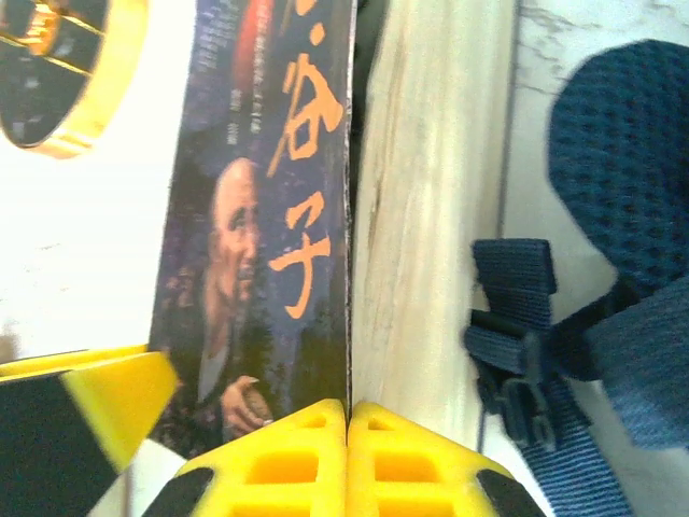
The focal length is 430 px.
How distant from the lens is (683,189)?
0.264 ft

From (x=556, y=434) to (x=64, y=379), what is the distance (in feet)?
0.454

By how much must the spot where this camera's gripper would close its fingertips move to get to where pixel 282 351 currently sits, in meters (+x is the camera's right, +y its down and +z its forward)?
(-0.021, -0.006, 0.048)

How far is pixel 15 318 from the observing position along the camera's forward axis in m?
0.302

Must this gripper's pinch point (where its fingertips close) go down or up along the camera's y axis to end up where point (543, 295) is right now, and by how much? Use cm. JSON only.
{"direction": "up", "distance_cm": 2.8}

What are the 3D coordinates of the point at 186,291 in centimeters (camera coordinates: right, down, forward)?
(-6.5, 1.2, 17.5)

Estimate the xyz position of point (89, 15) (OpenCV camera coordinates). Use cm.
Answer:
(-14.3, -13.8, 23.5)

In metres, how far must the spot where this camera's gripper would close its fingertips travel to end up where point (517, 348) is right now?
0.046

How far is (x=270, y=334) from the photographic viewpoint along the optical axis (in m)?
0.145

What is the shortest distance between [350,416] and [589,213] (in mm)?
64

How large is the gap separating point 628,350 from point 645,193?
3.1 cm

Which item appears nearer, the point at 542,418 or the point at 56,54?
the point at 542,418

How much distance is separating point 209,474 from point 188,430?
11.3 centimetres

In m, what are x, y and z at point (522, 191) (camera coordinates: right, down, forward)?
(0.055, -0.022, 0.130)

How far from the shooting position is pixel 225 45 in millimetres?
179

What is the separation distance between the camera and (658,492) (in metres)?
0.108

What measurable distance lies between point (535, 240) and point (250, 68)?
0.421 feet

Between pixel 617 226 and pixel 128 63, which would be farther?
pixel 128 63

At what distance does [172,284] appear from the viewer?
7.10 inches

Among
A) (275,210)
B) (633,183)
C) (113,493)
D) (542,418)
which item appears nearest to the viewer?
(633,183)

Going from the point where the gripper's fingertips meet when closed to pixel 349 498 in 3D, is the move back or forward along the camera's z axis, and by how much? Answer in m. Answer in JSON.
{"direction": "back", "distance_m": 0.035}

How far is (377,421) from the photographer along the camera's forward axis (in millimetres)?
81

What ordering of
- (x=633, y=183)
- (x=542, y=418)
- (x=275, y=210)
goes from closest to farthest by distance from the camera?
(x=633, y=183) < (x=542, y=418) < (x=275, y=210)

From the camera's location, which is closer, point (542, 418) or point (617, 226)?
point (617, 226)

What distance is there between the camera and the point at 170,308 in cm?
17.9

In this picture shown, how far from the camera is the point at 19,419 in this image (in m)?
0.116

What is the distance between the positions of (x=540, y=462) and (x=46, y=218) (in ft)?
1.053
